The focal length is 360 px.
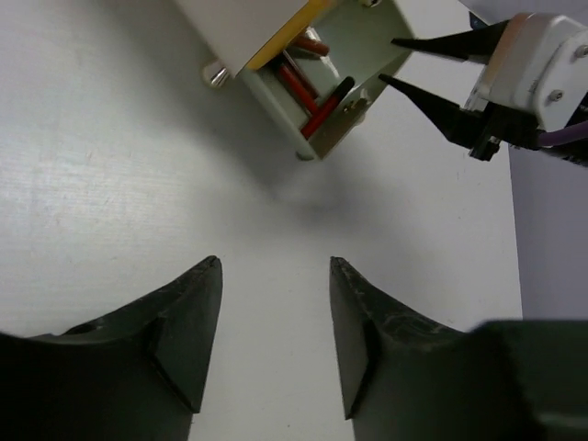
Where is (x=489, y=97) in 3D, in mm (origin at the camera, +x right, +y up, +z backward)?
(105, 66, -186)

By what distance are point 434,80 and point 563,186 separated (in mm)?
336

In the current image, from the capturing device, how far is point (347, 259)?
423 millimetres

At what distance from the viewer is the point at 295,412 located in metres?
0.361

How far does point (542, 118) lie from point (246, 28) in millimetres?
175

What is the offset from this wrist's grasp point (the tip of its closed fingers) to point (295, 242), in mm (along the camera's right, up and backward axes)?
(14, -2, -233)

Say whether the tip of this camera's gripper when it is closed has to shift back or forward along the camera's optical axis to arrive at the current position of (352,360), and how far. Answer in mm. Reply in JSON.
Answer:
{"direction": "back", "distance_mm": 58}

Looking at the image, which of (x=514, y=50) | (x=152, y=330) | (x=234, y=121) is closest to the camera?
(x=152, y=330)

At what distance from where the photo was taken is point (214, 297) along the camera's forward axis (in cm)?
13.4

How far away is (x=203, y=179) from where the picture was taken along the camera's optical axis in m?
0.331

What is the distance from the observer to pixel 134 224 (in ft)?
0.962

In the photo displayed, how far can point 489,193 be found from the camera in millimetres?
631

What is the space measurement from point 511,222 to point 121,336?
2.464 feet

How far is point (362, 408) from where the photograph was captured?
3.21 inches

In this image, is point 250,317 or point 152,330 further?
point 250,317

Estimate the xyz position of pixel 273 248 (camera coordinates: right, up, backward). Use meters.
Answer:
(-0.014, -0.025, -0.366)

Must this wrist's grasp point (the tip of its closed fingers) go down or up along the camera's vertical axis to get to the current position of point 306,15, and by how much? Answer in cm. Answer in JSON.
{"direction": "up", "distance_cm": 13.8}

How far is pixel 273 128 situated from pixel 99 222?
194mm

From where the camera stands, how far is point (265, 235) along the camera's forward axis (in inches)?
14.26

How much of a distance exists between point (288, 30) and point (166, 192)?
16.7 cm

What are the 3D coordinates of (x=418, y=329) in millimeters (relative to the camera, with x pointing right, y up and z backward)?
(27, -22, -74)

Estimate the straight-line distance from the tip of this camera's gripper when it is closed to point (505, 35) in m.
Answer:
0.162

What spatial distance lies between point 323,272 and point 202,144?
0.186 m

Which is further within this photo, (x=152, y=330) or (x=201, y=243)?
(x=201, y=243)

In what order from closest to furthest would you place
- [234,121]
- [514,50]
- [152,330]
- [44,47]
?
[152,330] → [514,50] → [44,47] → [234,121]

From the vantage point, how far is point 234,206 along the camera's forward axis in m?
0.346

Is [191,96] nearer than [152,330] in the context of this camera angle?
No
